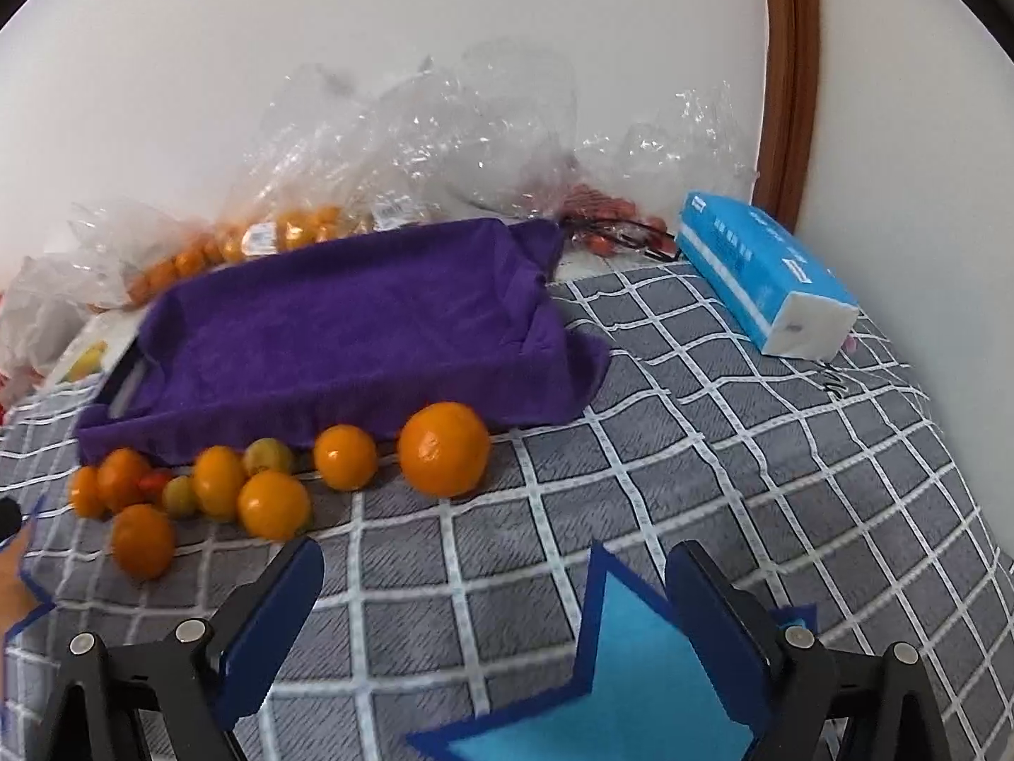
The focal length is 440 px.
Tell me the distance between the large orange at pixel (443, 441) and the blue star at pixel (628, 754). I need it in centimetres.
15 cm.
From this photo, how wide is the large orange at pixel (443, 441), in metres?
0.04 m.
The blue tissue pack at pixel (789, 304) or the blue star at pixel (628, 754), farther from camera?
The blue tissue pack.
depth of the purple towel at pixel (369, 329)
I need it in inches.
12 in.
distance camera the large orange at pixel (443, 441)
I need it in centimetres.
18 cm.
